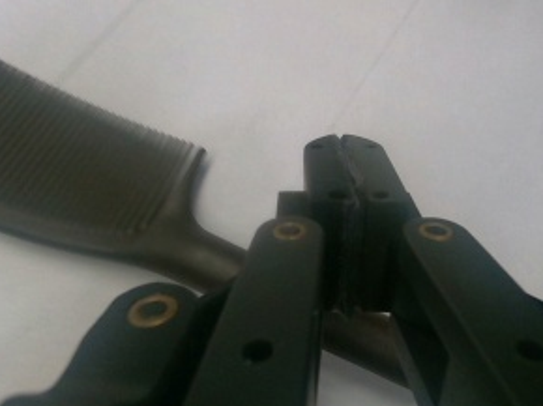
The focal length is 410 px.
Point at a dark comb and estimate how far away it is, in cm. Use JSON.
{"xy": [57, 173], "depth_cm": 13.6}
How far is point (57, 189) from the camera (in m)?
0.134
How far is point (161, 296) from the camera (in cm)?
6.5
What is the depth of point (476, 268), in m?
0.070
